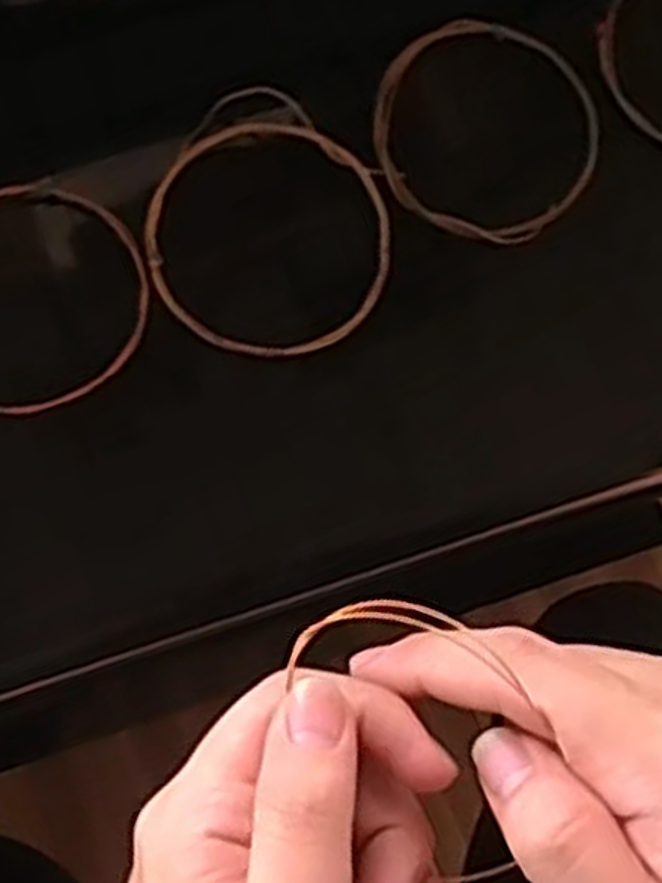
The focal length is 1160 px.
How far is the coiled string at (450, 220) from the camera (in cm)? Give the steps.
Edge pixels: (371, 131), (601, 131)
Physical size ~ 7.4 cm
Size in the image = 601 - 371 = 230 px
Distance = focal length * physical size / size in the image = 1160 * 7.4 / 230 = 37.3 cm
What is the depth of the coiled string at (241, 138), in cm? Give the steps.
Edge pixels: (267, 87), (267, 359)
Physical size ~ 8.4 cm
Size in the image = 359 - 87 = 272 px
Distance = focal length * physical size / size in the image = 1160 * 8.4 / 272 = 35.8 cm
